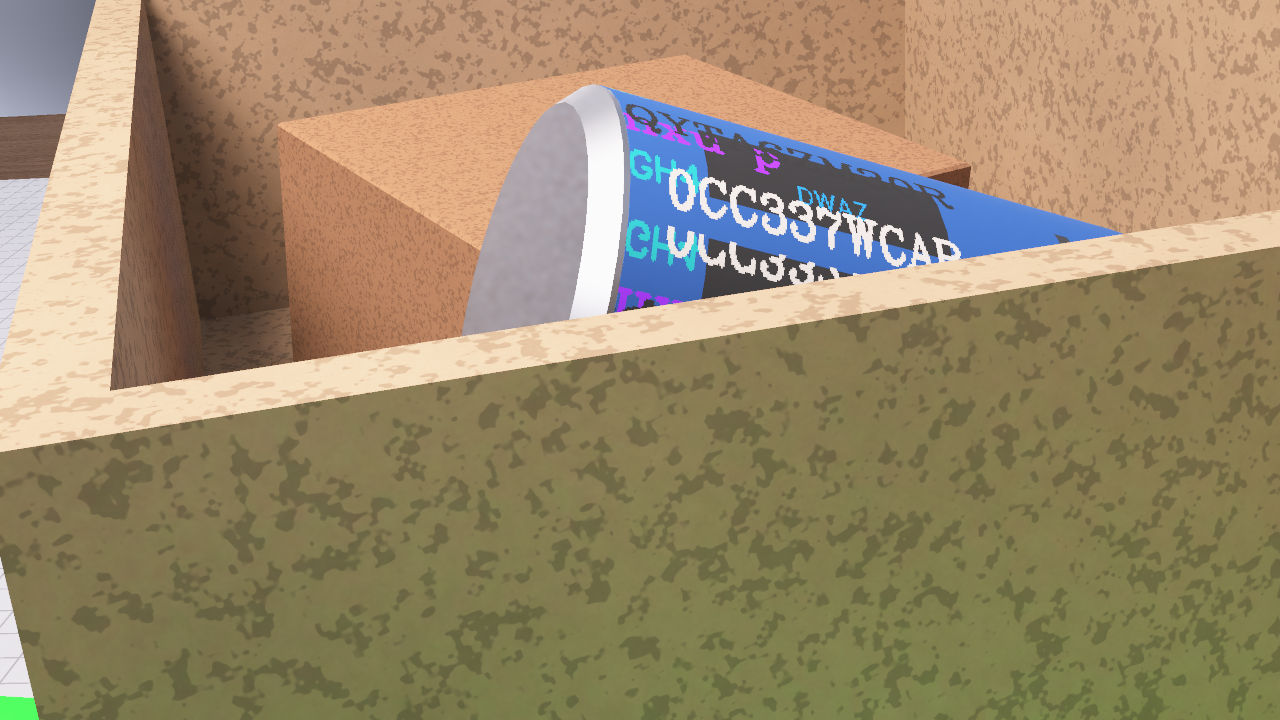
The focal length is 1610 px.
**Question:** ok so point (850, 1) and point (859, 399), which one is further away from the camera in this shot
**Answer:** Point (850, 1)

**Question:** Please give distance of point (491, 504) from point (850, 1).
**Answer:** 43.9 centimeters

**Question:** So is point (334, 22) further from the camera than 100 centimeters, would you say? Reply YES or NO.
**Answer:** NO

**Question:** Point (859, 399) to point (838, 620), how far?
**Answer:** 3.2 centimeters

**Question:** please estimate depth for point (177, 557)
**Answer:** 18.8 centimeters

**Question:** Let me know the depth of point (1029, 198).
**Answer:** 53.3 centimeters

